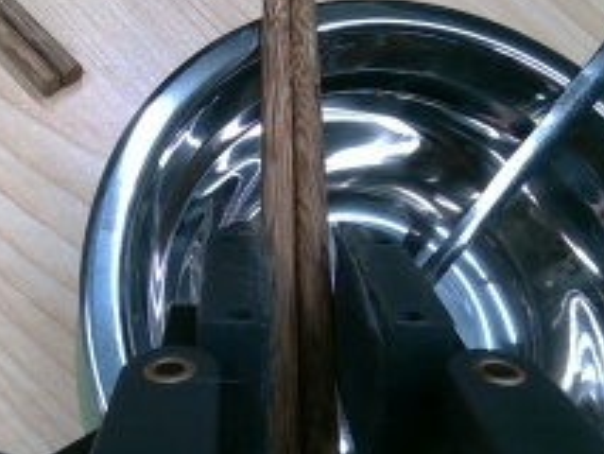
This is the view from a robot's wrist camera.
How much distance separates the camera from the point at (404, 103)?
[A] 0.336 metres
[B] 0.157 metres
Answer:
B
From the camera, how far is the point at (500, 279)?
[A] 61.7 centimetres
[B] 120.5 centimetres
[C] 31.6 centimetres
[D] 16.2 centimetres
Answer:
D
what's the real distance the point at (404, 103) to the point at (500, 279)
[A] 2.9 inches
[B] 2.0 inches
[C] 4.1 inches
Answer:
B
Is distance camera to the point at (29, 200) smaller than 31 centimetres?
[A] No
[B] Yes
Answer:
B
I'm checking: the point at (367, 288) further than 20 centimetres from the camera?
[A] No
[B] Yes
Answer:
A
